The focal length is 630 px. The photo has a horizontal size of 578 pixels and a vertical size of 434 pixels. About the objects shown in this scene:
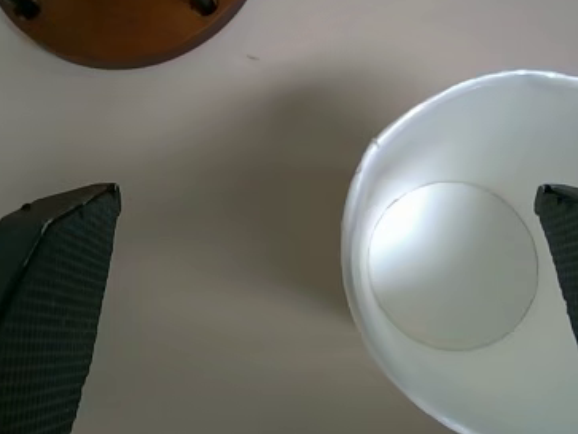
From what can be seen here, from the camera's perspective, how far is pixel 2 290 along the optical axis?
6.5 centimetres

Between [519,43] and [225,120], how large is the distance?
0.11 m

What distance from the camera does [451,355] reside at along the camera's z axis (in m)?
0.20

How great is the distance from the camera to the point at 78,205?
0.09 meters

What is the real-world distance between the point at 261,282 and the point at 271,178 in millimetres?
36

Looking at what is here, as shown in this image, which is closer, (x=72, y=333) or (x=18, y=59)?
(x=72, y=333)

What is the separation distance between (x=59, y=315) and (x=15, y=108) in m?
0.18

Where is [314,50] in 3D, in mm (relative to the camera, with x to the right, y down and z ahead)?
(9, -62, 230)

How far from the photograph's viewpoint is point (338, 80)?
228mm

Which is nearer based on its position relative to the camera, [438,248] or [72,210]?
[72,210]

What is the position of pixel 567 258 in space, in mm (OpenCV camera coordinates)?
(43, 6, 100)

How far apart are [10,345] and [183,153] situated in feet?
0.55

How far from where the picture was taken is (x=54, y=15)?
0.22 m

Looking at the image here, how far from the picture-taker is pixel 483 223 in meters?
0.21

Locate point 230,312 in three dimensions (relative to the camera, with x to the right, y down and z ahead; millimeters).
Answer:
(-20, 32, 220)

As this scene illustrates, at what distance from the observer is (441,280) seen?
21.2cm

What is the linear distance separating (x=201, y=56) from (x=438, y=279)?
4.56 inches

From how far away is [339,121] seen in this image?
227 millimetres

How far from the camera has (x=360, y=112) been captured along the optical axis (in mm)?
227

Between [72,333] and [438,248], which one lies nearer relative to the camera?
[72,333]

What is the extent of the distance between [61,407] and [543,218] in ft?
0.27
